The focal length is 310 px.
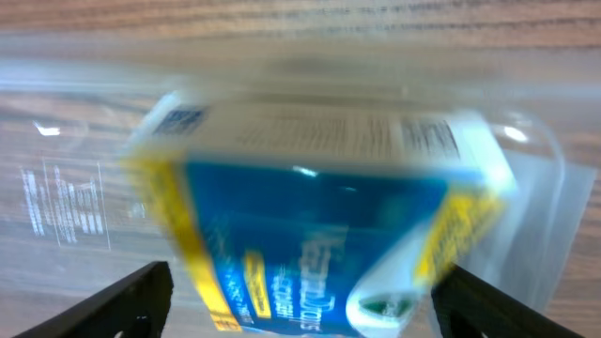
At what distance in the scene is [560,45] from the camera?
0.421 feet

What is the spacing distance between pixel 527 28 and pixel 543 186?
0.072 metres

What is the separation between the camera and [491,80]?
0.134 meters

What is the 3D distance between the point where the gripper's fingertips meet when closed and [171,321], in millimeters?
121

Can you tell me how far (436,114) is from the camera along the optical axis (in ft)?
0.455

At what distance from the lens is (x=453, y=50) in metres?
0.132

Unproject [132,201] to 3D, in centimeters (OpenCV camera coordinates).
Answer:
(-8.6, 1.8, 15.9)

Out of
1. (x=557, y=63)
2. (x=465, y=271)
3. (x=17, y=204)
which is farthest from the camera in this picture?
(x=17, y=204)

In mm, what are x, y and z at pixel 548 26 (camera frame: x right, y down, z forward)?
(106, -59, 127)

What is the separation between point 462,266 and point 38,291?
0.779 ft

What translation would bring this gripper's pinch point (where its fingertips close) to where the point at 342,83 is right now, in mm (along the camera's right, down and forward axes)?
(20, -73, 44)

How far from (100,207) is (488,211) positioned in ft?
0.651

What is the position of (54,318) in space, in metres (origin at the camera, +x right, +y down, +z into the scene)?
(-0.049, 0.031, 0.061)

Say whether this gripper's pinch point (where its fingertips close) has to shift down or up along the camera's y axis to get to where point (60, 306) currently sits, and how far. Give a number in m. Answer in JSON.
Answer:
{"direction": "down", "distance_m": 0.047}

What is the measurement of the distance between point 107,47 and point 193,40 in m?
0.042

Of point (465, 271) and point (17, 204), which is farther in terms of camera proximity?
point (17, 204)

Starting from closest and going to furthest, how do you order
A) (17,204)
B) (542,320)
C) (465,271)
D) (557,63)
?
(542,320) < (465,271) < (557,63) < (17,204)

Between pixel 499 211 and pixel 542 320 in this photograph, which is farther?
pixel 499 211

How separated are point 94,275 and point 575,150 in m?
0.254

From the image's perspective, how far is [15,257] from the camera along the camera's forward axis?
17.2 centimetres

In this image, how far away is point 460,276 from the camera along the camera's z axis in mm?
81

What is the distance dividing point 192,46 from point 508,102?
145mm

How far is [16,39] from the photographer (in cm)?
14.4

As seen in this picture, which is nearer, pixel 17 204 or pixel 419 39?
pixel 419 39

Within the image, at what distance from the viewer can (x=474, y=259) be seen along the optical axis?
0.154 meters

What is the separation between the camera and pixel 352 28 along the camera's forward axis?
0.133 meters

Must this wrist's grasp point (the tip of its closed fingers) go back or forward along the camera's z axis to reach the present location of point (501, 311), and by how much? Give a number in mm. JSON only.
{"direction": "back", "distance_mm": 31}
